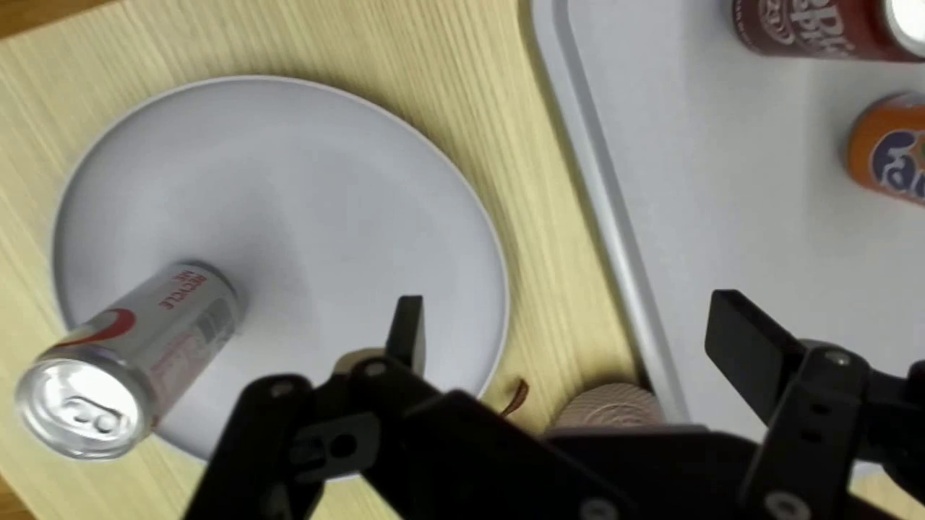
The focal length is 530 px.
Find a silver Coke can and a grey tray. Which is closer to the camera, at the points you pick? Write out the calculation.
Silver Coke can: at (166, 325), depth ≈ 25.8 cm
Grey tray: at (723, 181), depth ≈ 31.0 cm
Depths: 25.8 < 31.0
Closer: silver Coke can
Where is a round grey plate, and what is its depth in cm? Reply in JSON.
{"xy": [339, 181], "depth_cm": 30.1}
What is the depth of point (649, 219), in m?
0.32
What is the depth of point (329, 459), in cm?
10.2
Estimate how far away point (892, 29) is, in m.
0.19
